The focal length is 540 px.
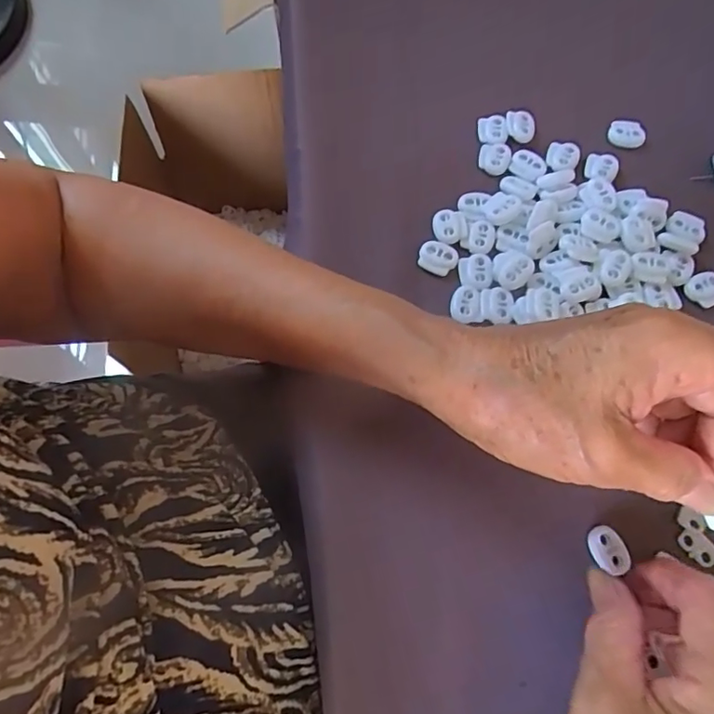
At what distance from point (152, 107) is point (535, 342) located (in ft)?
2.215

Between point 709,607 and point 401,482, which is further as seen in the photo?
point 401,482

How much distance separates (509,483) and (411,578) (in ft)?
0.220

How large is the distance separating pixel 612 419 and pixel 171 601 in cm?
19.2

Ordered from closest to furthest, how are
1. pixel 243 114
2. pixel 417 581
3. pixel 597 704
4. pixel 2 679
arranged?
pixel 2 679
pixel 597 704
pixel 417 581
pixel 243 114

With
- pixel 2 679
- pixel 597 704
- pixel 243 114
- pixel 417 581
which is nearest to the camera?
pixel 2 679

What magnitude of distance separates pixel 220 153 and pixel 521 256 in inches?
22.77

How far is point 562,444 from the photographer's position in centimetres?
18.6

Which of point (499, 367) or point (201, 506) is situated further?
point (201, 506)

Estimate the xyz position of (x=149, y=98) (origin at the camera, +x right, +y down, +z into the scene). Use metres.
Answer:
(-0.262, -0.326, 0.681)

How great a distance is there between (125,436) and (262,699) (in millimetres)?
144

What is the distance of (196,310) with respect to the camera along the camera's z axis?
9.85 inches

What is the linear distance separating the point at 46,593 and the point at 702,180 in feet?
1.313

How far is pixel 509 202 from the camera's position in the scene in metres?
0.317

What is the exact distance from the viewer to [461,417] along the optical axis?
0.199 m

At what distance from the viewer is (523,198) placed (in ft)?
1.056

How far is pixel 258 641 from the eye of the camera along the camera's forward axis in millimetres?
249

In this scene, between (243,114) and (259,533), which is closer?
(259,533)

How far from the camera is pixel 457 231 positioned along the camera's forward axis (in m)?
0.315

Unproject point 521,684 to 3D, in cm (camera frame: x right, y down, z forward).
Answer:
(7.2, 14.5, 23.9)

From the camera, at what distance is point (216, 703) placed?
0.229 meters

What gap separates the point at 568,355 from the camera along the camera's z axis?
0.187 meters

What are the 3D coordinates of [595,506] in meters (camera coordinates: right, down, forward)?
(0.116, 0.073, 0.264)
